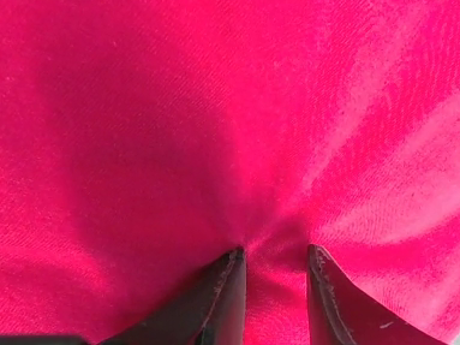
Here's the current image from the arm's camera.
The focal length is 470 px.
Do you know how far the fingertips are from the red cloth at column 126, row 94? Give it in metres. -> 0.071 m
